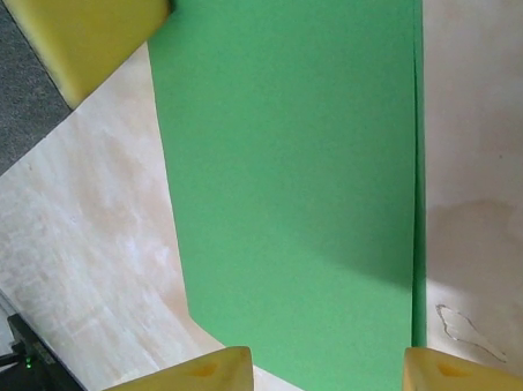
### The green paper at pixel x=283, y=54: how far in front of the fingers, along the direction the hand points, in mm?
42 mm

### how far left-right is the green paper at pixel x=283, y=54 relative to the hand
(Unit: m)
0.010 m to the left

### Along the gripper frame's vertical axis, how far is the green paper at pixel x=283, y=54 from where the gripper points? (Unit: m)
0.057 m up

